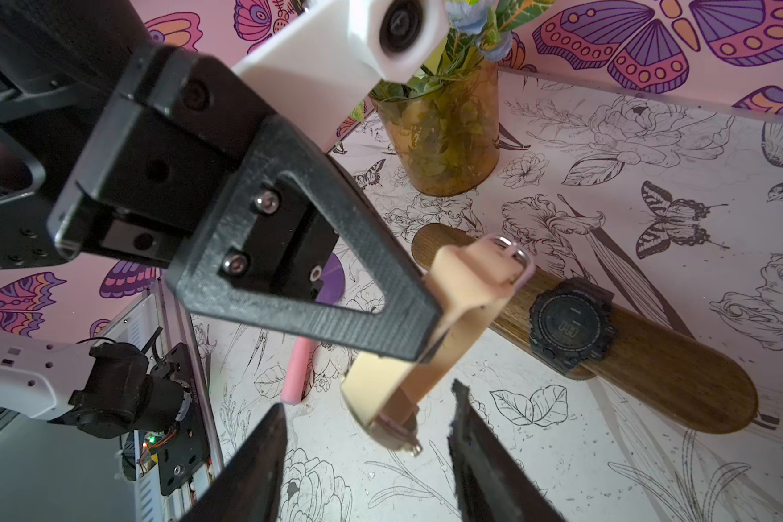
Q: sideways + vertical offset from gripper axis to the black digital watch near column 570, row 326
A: right by 0.147 metres / down by 0.057 metres
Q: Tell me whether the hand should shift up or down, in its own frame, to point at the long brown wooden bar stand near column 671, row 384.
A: down
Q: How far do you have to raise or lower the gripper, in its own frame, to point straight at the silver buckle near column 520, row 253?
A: up by 0.044 metres
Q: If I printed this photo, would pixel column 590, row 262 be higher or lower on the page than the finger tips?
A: higher
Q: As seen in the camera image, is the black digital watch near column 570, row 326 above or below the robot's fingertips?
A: above
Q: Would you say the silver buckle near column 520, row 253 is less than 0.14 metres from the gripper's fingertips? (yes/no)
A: yes
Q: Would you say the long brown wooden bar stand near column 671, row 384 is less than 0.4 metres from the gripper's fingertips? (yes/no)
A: yes
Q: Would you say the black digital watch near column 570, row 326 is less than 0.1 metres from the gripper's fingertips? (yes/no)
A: no
